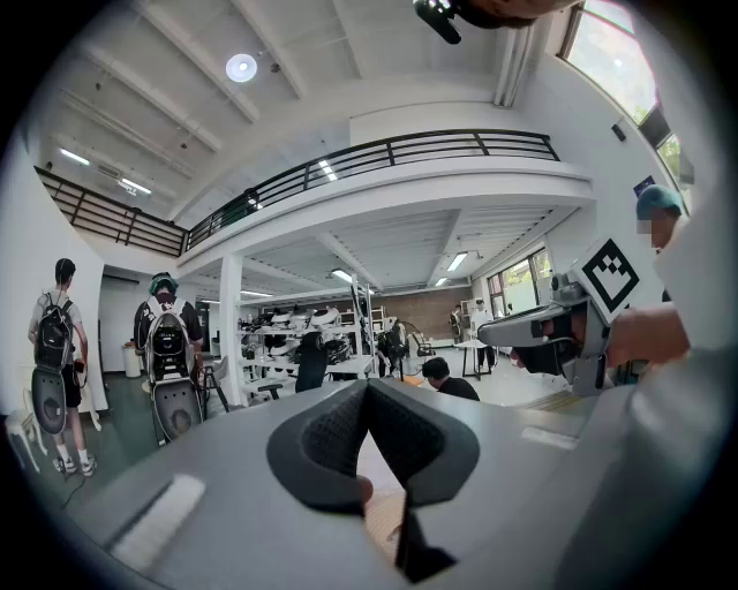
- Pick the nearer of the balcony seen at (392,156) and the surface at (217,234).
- The balcony seen at (392,156), it seems.
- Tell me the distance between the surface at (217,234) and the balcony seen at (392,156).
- ~9.7 ft
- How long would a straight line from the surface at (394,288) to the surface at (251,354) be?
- They're about 14.5 ft apart.
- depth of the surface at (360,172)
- Roughly 6.8 ft.
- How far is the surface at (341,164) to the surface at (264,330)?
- I get 8.3 ft.
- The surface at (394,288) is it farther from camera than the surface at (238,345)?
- Yes.
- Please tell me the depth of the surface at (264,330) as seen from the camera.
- About 6.5 ft.
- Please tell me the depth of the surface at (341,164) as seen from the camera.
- 7.1 ft, roughly.
